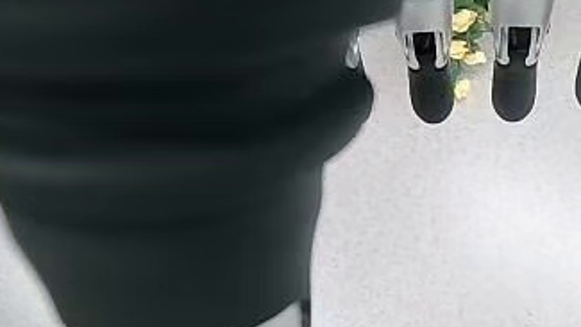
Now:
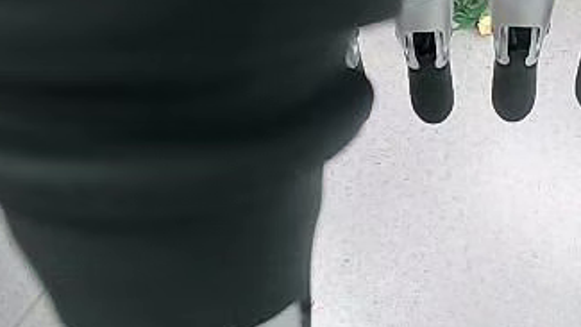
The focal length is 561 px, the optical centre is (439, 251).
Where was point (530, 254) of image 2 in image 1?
[524, 313]
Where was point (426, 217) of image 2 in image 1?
[417, 284]
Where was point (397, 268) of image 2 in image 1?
out of view
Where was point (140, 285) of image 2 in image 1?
on the gripper
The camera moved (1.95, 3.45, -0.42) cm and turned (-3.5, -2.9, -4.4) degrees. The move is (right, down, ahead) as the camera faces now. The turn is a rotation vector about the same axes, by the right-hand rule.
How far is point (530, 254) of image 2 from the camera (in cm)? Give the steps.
Match in image 1: (524, 313)
Lens distortion: small
Without the rotation = (524, 313) rotated by (3.5, 2.9, 4.4) degrees = (549, 286)
Parallax in y = 286 - 254 = 32 px
Pixels from centre = 286 - 251 = 35 px
Depth = (focal length × move down - pixels from centre × move ahead) / parallax = (561 × 3.45 - 35 × (-0.42)) / 32 = (1935.45 - (-14.7)) / 32 = 1950.15 / 32 = 60.9 cm
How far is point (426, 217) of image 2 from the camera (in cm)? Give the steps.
Match in image 1: (417, 284)
Lens distortion: small
Without the rotation = (417, 284) rotated by (3.5, 2.9, 4.4) degrees = (444, 249)
Parallax in y = 249 - 217 = 32 px
Pixels from centre = 249 - 251 = -2 px
Depth = (focal length × move down - pixels from centre × move ahead) / parallax = (561 × 3.45 - (-2) × (-0.42)) / 32 = (1935.45 - 0.84) / 32 = 1934.61 / 32 = 60.5 cm
